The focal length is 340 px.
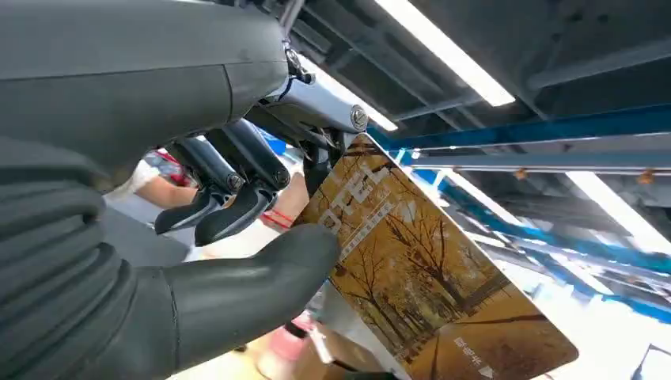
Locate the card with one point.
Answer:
(411, 276)

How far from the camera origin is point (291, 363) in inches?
35.50
